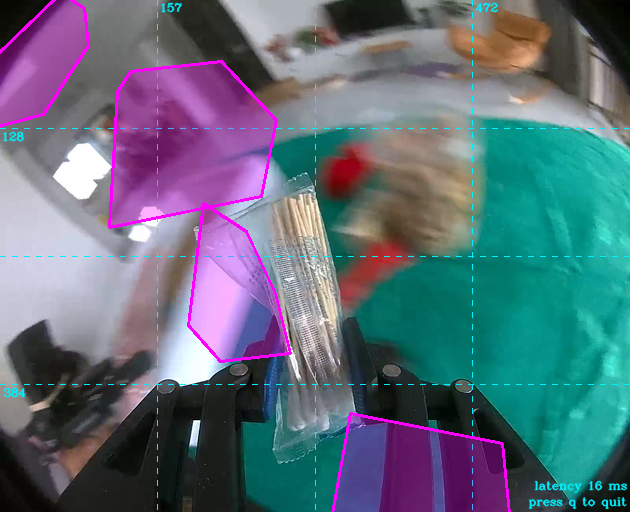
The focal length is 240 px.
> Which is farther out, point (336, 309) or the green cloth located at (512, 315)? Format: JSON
{"result": "green cloth located at (512, 315)"}
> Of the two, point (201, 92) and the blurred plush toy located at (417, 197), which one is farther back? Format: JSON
{"result": "point (201, 92)"}
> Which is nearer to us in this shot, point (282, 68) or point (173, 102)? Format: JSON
{"result": "point (282, 68)"}
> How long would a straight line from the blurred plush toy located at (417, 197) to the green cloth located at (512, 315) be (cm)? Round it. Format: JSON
{"result_cm": 16}
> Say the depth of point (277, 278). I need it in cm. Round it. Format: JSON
{"result_cm": 10}
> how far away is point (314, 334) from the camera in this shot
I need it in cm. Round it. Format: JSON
{"result_cm": 10}
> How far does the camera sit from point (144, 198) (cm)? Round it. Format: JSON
{"result_cm": 311}
